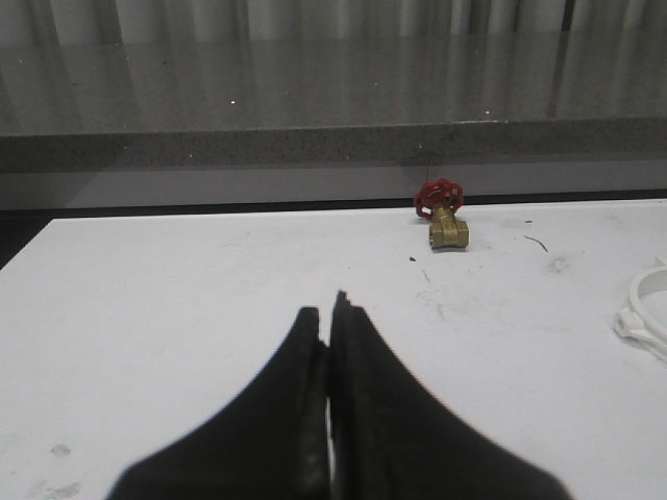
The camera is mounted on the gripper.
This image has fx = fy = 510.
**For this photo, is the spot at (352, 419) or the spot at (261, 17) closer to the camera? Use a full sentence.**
Out of the spot at (352, 419) and the spot at (261, 17), closest to the camera is the spot at (352, 419).

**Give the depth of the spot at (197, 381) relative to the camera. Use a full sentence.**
Relative to the camera, the spot at (197, 381) sits at a depth of 34.4 cm.

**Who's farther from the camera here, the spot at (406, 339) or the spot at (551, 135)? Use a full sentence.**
Seen from the camera, of the spot at (406, 339) and the spot at (551, 135) the further one is the spot at (551, 135).

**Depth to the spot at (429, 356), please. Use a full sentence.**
The spot at (429, 356) sits 36.0 cm from the camera.

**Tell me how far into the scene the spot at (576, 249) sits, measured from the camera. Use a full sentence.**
The z-distance from the camera to the spot at (576, 249) is 48.6 cm.

